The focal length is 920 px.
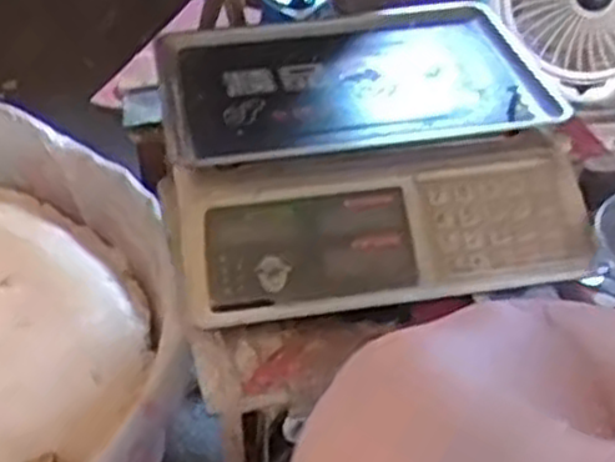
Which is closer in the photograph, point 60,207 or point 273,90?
point 273,90

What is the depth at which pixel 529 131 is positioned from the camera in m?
0.756

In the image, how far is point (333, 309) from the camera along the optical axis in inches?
28.22

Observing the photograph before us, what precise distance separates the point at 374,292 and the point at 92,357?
0.396 m

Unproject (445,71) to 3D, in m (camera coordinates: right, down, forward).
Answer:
(0.129, -0.148, 0.865)

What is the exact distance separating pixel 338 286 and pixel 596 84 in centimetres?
52.6

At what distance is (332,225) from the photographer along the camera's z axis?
2.389ft

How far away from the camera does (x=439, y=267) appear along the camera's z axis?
726 millimetres

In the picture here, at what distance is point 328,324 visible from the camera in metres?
0.716

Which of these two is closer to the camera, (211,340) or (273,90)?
(211,340)

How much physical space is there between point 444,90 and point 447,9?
107 millimetres

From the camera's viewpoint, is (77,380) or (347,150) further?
(77,380)

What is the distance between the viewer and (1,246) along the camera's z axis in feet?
3.639

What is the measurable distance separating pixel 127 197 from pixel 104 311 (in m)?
0.147

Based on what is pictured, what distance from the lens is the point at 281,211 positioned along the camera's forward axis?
2.404 feet

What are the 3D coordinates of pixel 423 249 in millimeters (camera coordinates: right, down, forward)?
(92, 14, 729)

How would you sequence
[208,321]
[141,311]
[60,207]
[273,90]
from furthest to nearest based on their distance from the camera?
1. [60,207]
2. [141,311]
3. [273,90]
4. [208,321]

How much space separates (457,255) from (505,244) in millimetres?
42

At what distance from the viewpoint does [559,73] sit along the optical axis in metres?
1.075

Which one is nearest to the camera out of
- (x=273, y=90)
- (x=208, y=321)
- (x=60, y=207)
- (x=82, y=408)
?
(x=208, y=321)

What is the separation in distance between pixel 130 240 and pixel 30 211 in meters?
0.148

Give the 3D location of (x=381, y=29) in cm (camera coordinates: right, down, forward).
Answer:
(7.3, -20.0, 92.8)

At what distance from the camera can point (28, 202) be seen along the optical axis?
1168 millimetres
